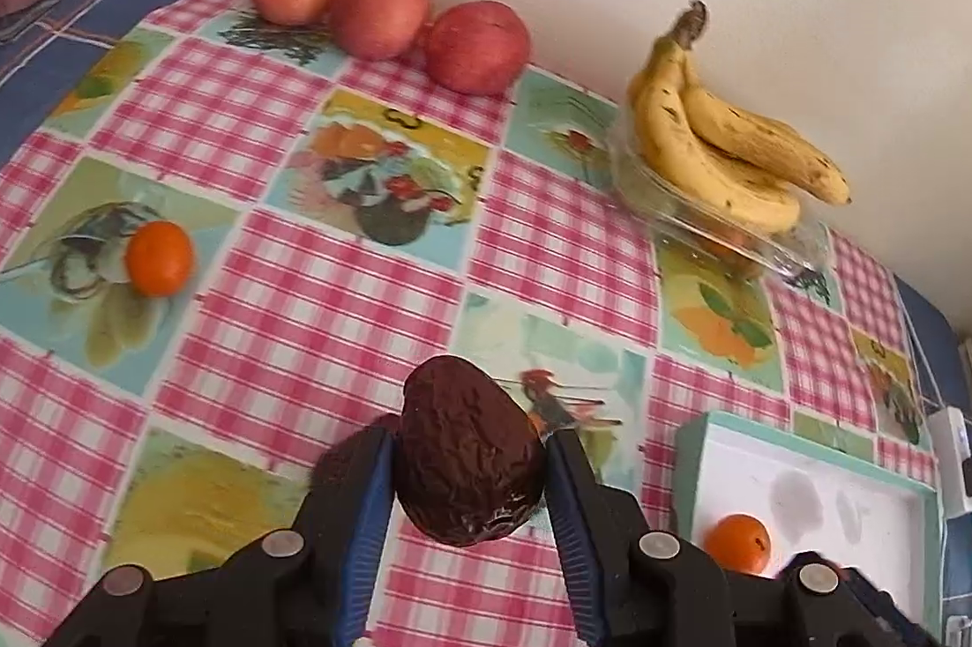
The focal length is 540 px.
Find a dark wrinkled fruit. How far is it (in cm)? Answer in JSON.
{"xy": [471, 459], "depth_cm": 10.7}
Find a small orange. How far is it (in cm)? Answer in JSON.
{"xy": [157, 253], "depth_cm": 21.8}
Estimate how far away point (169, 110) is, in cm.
28.6
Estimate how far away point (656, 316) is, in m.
0.322
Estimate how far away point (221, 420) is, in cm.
21.8
